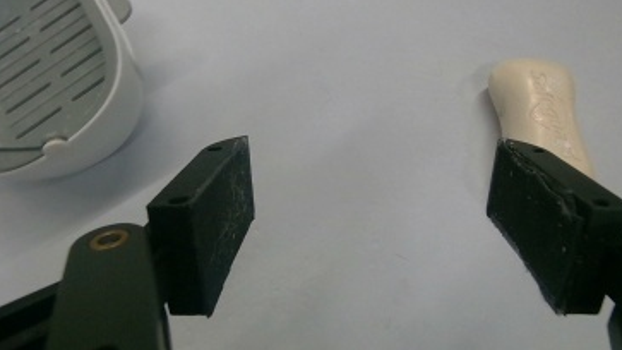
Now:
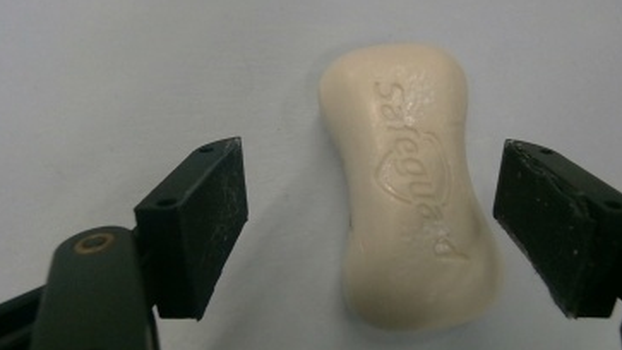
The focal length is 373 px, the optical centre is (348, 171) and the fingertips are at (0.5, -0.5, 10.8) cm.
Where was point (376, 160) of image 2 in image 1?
[531, 106]
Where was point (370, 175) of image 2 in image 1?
[527, 113]
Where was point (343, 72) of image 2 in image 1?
[511, 64]
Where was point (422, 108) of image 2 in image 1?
[556, 87]
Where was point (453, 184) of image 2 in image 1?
[571, 126]
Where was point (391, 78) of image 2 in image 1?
[540, 69]
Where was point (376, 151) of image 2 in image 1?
[530, 102]
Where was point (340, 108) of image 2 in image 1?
[507, 81]
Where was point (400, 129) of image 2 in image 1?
[544, 94]
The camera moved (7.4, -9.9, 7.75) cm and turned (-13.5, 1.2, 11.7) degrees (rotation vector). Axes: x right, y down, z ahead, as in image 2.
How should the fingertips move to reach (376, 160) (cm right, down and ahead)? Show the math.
In image 1: (531, 106)
Lens distortion: small
Corrected for the turn = (531, 106) rotated by (13.5, -1.2, -11.7) degrees = (509, -28)
Disparity in y = -28 - 160 = -188 px
Pixels from centre = -28 - 171 = -199 px
Depth = (focal length * move down - pixels from centre * move ahead) / disparity = (373 * (-9.9) - (-199) * 7.75) / (-188) = (-3692.7 - (-1542.25)) / (-188) = -2150.45 / (-188) = 11.4 cm
Right of the camera = (x - centre x) * depth / focal length = (376 - 348) * 11.4 / 373 = 0.9 cm
Down from the camera = (y - centre y) * depth / focal length = (160 - 171) * 11.4 / 373 = -0.3 cm
From the fingertips = (right, down, depth) - fingertips = (0.9, -0.3, 11.4) - (0.5, -0.5, 10.8) = (0.4, 0.2, 0.6) cm
Would the fingertips close on that exact spot? maybe
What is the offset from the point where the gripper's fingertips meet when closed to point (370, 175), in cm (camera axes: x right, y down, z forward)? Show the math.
In image 1: (527, 113)
Lens distortion: small
Corrected for the turn = (527, 113) rotated by (13.5, -1.2, -11.7) degrees = (506, -19)
Disparity in y = -19 - 175 = -194 px
Pixels from centre = -19 - 171 = -190 px
Depth = (focal length * move down - pixels from centre * move ahead) / disparity = (373 * (-9.9) - (-190) * 7.75) / (-194) = (-3692.7 - (-1472.5)) / (-194) = -2220.2 / (-194) = 11.4 cm
Right of the camera = (x - centre x) * depth / focal length = (370 - 348) * 11.4 / 373 = 0.7 cm
Down from the camera = (y - centre y) * depth / focal length = (175 - 171) * 11.4 / 373 = 0.1 cm
From the fingertips = (right, down, depth) - fingertips = (0.7, 0.1, 11.4) - (0.5, -0.5, 10.8) = (0.2, 0.6, 0.6) cm
Would the fingertips close on that exact spot? yes
